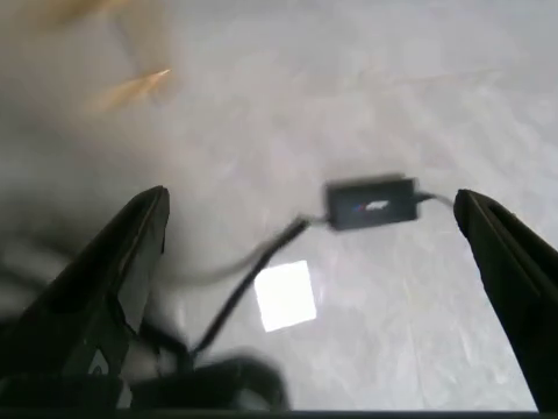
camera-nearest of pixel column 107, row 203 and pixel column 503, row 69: pixel column 107, row 203
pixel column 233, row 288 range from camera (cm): 83.3
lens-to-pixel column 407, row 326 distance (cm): 91.3
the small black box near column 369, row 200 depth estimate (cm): 85.1
